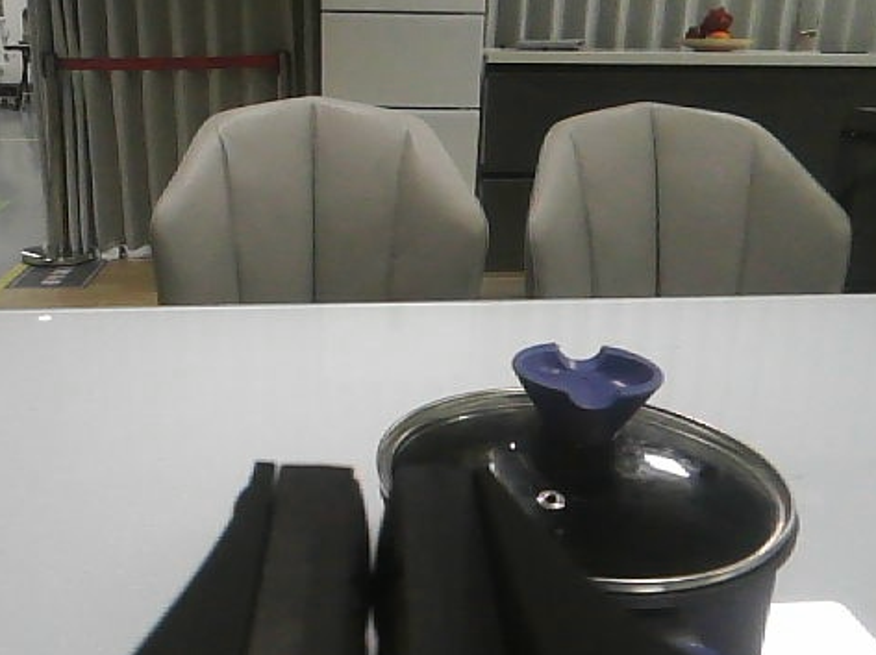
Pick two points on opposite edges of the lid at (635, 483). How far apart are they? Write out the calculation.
Real size ≈ 16.9 cm
Edge pixels: (441, 399), (786, 549)
Size in the image = sqrt((786 - 441)^2 + (549 - 399)^2) = 376 px
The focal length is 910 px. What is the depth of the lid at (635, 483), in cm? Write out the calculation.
Distance = focal length * real size / size in the image = 910 * 16.9 / 376 = 40.9 cm
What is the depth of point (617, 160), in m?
1.36
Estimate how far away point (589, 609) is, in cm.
8.4
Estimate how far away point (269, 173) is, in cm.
132.1
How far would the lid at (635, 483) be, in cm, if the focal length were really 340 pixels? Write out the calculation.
Distance = focal length * real size / size in the image = 340 * 16.9 / 376 = 15.3 cm
